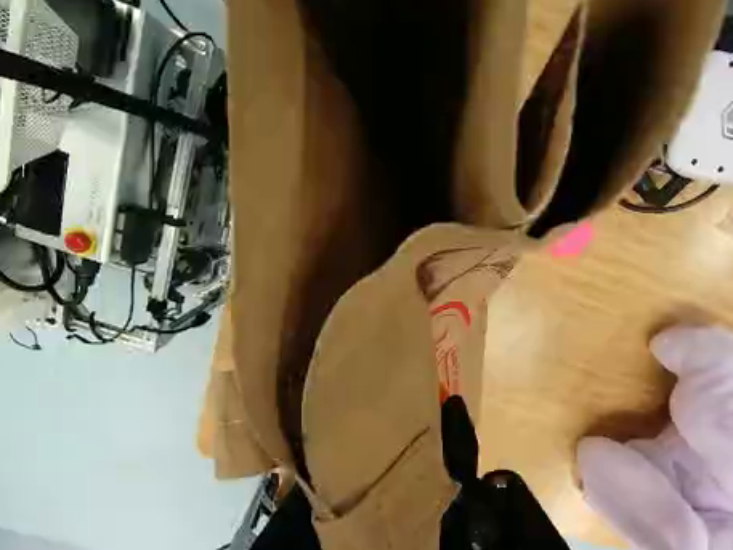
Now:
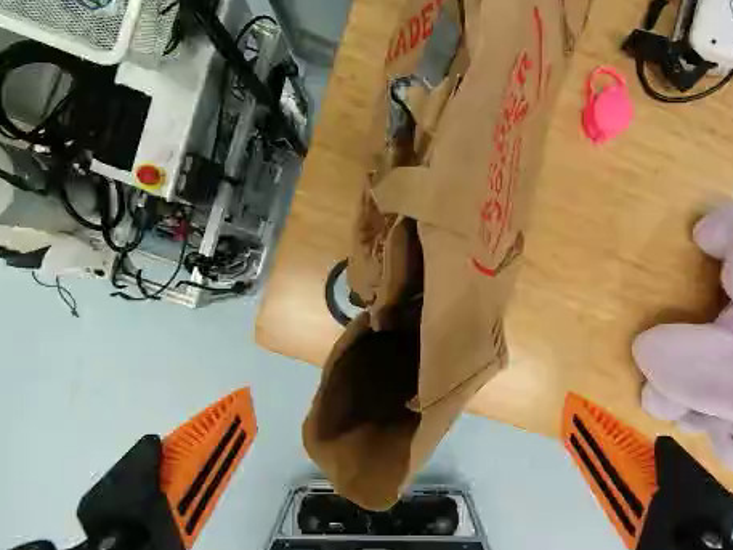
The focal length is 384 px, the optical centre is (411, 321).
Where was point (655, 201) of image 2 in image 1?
[613, 311]
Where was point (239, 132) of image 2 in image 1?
[178, 171]
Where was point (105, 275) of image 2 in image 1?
[56, 322]
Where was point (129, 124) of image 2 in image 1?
[48, 185]
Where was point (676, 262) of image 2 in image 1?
[629, 367]
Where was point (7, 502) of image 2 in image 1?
[11, 488]
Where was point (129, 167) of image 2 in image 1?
[56, 232]
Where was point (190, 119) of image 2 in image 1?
[115, 177]
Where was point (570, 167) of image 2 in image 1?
[522, 280]
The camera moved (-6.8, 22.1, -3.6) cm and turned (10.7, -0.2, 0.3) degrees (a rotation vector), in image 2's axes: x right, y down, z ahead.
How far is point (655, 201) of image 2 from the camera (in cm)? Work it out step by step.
Match in image 1: (613, 311)
Lens distortion: small
With the camera's turn undone = (613, 311) rotated by (-10.7, 0.2, -0.3) degrees = (617, 382)
Disparity in y = 382 - 201 = 181 px
Pixels from centre = 382 - 321 = 61 px
Depth = (focal length * move down - pixels from centre * move ahead) / disparity = (384 * 22.1 - 61 * (-3.6)) / 181 = (8486.4 - (-219.6)) / 181 = 8706 / 181 = 48.1 cm
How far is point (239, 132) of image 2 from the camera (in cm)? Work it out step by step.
Match in image 1: (178, 171)
Lens distortion: small
With the camera's turn undone = (178, 171) rotated by (-10.7, 0.2, -0.3) degrees = (191, 250)
Disparity in y = 250 - 132 = 118 px
Pixels from centre = 250 - 321 = -71 px
Depth = (focal length * move down - pixels from centre * move ahead) / disparity = (384 * 22.1 - (-71) * (-3.6)) / 118 = (8486.4 - 255.6) / 118 = 8230.8 / 118 = 69.8 cm
